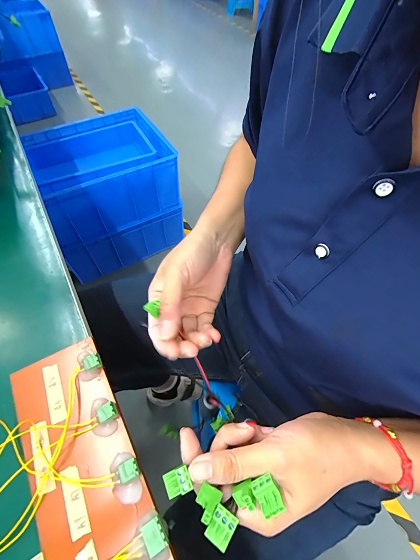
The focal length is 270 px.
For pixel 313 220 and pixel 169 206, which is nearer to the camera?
pixel 313 220

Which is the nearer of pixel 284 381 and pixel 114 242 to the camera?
pixel 284 381

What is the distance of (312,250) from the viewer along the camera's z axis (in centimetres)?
20.8

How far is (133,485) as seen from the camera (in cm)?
19.8

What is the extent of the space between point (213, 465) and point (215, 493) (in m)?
0.016

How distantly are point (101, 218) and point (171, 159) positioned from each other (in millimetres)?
323

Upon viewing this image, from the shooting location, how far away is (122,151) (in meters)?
1.096

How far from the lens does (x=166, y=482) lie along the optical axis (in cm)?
19.5

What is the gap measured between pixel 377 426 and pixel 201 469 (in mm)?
147

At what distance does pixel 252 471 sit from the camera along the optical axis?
0.191 m

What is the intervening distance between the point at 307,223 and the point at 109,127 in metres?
1.142

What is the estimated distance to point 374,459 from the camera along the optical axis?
0.200m

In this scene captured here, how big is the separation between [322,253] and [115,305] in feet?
1.527

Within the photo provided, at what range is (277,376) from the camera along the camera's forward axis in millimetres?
324

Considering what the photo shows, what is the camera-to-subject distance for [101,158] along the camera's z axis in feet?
3.554

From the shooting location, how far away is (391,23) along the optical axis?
13.1 centimetres

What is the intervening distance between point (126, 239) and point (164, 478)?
101.3 centimetres

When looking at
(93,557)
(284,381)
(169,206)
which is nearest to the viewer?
(93,557)

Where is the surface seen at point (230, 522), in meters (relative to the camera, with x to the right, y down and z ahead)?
(0.013, 0.156, 0.175)

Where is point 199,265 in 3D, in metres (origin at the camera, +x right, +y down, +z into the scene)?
(-0.010, -0.015, 0.273)

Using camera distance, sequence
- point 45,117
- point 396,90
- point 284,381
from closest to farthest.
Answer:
1. point 396,90
2. point 284,381
3. point 45,117

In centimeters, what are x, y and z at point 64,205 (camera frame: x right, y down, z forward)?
(-45.4, -23.3, 84.8)

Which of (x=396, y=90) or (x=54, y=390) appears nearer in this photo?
(x=396, y=90)
